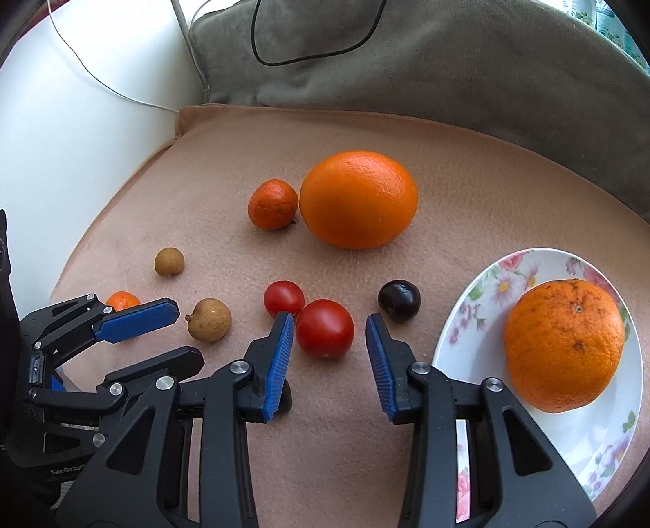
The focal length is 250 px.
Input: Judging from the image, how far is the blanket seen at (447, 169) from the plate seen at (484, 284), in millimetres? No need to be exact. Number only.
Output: 133
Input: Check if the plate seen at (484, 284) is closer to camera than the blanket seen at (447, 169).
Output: yes
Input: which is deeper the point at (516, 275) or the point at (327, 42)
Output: point at (327, 42)
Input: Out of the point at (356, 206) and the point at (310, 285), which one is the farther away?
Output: point at (310, 285)
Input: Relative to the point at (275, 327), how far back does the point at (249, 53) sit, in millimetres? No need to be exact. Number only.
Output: 146
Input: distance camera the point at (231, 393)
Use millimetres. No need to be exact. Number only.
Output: 65
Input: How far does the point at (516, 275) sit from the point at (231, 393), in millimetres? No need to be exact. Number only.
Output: 153
